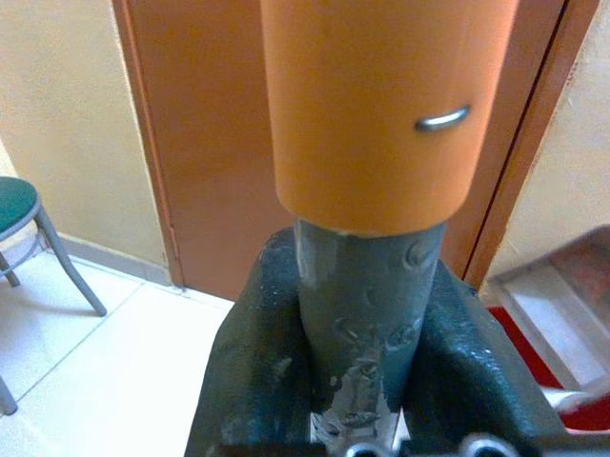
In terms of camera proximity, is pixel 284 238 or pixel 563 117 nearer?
pixel 284 238

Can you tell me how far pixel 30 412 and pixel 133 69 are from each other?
784mm

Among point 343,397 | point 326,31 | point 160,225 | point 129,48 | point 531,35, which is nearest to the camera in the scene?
point 326,31

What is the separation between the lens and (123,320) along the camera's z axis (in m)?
1.040

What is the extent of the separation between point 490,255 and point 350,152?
2.705 ft

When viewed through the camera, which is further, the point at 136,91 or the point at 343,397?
the point at 136,91

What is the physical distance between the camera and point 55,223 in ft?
3.829

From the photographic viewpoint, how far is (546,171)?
664 mm

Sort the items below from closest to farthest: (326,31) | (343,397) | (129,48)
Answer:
(326,31), (343,397), (129,48)

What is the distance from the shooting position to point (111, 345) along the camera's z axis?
3.205 feet

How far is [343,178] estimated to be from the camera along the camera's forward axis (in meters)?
0.055

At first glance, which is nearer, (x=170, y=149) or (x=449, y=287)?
(x=449, y=287)

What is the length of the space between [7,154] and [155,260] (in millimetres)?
497

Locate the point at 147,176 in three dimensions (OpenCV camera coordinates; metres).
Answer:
(-0.397, -0.130, 0.945)

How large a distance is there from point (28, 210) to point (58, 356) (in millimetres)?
379

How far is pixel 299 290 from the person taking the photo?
62 mm

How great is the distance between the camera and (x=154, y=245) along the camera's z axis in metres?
1.072

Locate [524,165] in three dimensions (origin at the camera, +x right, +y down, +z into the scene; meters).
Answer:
(0.379, -0.113, 0.673)

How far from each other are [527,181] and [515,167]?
36mm

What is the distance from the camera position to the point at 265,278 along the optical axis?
6.9 centimetres

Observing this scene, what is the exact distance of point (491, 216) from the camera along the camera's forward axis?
74.7 centimetres

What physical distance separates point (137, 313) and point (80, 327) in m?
0.144

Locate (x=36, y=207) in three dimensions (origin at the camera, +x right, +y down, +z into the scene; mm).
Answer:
(-599, -50, 842)
